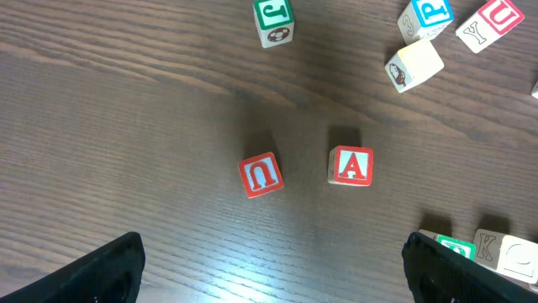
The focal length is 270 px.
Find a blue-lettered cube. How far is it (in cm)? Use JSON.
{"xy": [426, 16], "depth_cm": 23.2}
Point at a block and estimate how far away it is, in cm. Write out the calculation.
Position in the image: (258, 167)
Edge pixels: (254, 156), (266, 192)
Span in pixels = sqrt((266 - 254)^2 + (192 - 156)^2) = 38 px
True span ≈ 3.0 cm
Depth = focal length * true span / span in pixels = 270 * 3.0 / 38 = 21.3 cm
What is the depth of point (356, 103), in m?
0.26
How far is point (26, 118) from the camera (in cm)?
25.9
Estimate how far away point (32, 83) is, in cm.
26.4
